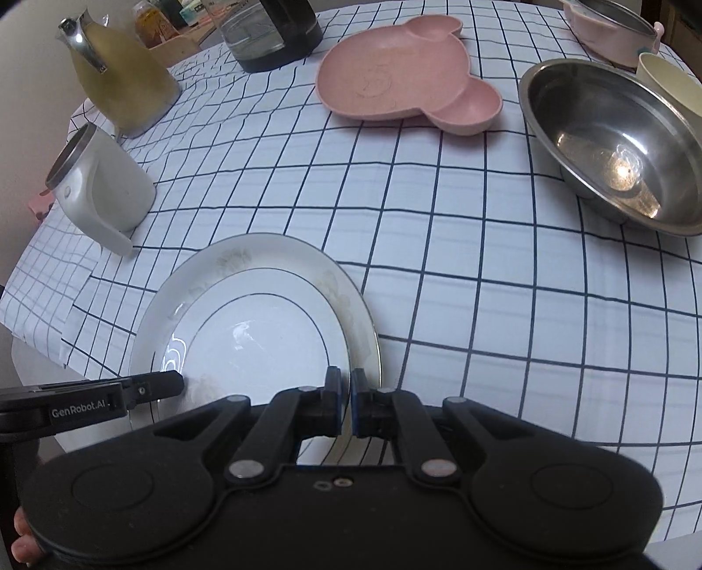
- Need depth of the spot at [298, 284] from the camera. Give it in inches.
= 8.6
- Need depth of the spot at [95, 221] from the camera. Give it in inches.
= 10.3
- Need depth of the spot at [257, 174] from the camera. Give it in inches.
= 11.9
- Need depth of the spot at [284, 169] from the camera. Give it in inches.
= 11.6
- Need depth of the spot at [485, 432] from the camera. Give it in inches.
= 2.7
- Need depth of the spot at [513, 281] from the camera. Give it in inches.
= 7.8
